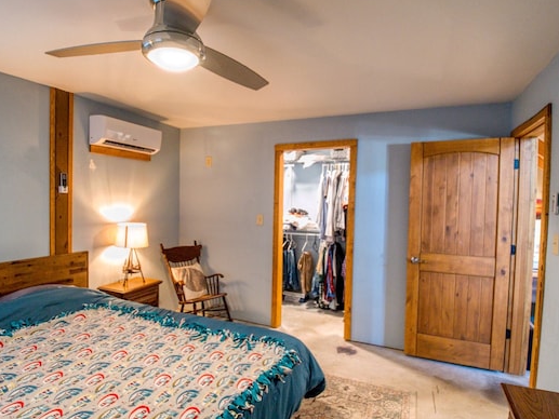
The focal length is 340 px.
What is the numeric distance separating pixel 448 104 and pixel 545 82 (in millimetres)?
902

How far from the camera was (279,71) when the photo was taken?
2.38 metres

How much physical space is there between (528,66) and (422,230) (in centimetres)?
147

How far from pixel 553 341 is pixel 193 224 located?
3508mm

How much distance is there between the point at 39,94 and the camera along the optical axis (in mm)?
2595

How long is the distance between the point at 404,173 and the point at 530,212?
1.03 m

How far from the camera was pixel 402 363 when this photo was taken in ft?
10.2

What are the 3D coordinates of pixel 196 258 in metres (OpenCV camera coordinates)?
(-1.03, 0.60, 4.03)

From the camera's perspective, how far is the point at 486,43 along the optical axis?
1995 millimetres

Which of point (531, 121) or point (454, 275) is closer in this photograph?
point (531, 121)

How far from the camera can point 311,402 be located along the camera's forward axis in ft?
7.87

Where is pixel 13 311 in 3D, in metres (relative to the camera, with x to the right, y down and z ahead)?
(-1.63, 0.63, 1.93)

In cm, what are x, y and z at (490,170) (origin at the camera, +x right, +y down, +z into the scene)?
(179, -33, 301)

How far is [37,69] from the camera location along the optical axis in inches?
90.3

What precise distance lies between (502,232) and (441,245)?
1.54 ft

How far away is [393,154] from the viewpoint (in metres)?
3.40

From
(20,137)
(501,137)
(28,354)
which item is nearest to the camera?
(28,354)

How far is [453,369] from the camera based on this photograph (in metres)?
3.03

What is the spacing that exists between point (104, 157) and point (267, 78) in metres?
1.81

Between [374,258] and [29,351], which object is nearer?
[29,351]

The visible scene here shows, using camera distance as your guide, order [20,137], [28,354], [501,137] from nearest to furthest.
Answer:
[28,354] < [20,137] < [501,137]

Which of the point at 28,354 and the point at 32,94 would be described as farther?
the point at 32,94

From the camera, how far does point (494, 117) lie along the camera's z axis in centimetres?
313
